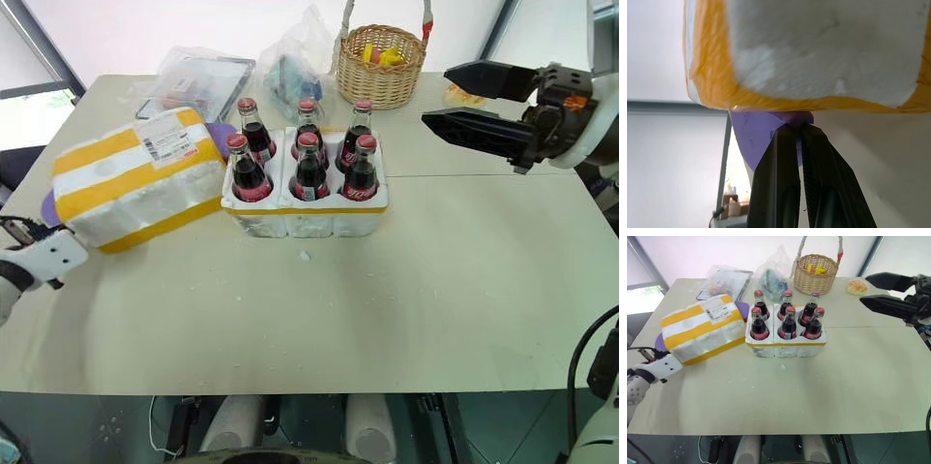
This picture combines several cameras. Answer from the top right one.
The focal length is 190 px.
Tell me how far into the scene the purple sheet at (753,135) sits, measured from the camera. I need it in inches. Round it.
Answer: The camera is 5 in from the purple sheet at (753,135).
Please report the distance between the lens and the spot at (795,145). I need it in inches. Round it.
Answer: I'd say 3 in.
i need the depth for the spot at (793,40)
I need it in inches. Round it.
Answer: Depth: 3 in.
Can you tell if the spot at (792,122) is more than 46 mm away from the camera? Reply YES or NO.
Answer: YES
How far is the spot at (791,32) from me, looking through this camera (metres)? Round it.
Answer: Maybe 0.07 m.
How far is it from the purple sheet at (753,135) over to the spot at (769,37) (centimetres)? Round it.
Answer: They're about 7 cm apart.
